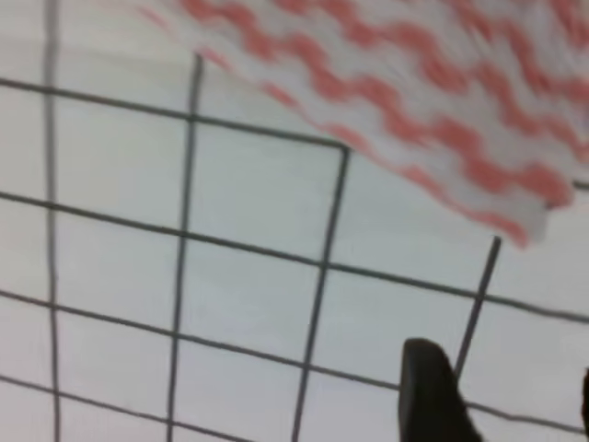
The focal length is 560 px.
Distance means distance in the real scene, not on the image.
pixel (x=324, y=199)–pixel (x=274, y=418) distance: 9.1 cm
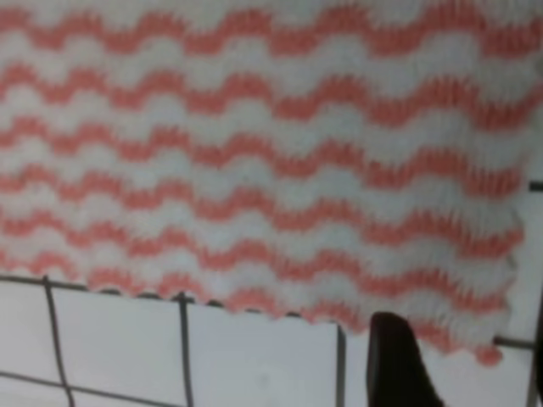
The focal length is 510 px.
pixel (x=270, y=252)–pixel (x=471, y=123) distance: 5.5 cm
